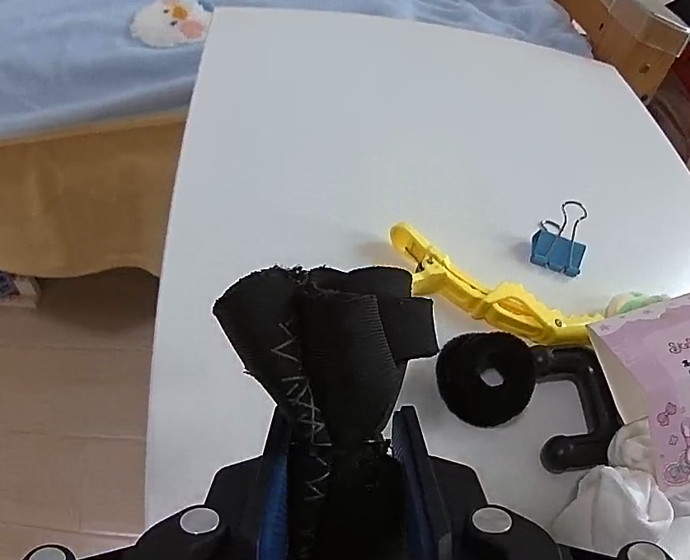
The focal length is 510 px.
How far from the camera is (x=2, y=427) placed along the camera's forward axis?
57.4cm

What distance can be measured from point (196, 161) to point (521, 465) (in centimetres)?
19.3

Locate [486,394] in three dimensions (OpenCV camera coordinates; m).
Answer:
(0.051, 0.041, 0.172)

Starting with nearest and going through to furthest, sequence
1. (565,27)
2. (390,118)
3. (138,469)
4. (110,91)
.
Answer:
1. (390,118)
2. (110,91)
3. (565,27)
4. (138,469)

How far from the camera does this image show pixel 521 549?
0.07 m

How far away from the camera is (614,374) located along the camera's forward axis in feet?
0.53

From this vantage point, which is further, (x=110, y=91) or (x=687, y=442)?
(x=110, y=91)

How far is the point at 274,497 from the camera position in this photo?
8.5 centimetres

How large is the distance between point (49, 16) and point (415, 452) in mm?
531

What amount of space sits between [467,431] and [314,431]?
93mm

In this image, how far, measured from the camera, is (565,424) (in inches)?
7.05

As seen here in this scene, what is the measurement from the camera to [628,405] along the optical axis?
0.501 feet

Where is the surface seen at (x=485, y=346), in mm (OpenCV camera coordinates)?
(51, 24, 178)

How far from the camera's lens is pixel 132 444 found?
60.3cm

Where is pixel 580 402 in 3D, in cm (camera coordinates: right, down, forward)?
(9.5, 4.9, 18.5)

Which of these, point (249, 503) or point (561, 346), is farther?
point (561, 346)

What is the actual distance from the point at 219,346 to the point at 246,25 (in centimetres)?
24.3

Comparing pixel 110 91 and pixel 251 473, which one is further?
pixel 110 91

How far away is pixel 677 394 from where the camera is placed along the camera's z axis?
13.8 cm

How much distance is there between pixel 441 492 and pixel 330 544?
2.8 centimetres

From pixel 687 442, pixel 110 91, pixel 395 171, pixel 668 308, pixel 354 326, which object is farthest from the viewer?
pixel 110 91

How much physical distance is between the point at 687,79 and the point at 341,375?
161.7 centimetres

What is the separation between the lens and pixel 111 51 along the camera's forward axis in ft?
1.27
